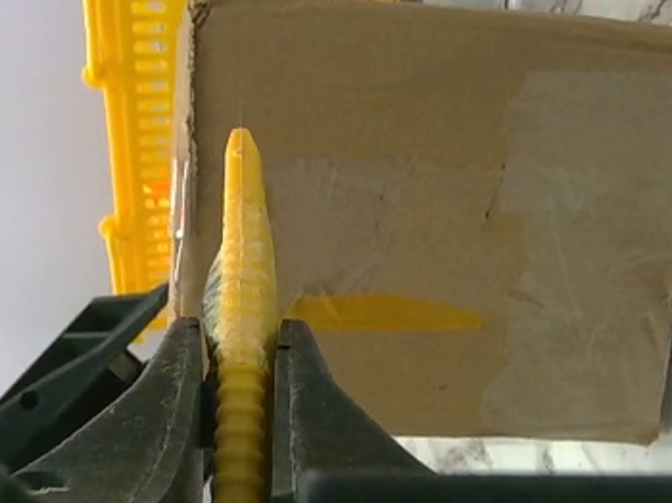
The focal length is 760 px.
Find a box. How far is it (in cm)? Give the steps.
Location: (480, 173)
Edges: (417, 433), (451, 11)
Size in pixels = √((451 - 417)² + (433 - 11)²) = 423 px
Physical size ≈ 14.3 cm
Depth = focal length · physical size / size in pixels = 760 · 14.3 / 423 = 25.7 cm
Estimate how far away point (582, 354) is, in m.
0.267
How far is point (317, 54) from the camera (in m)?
0.227
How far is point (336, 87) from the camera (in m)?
0.230
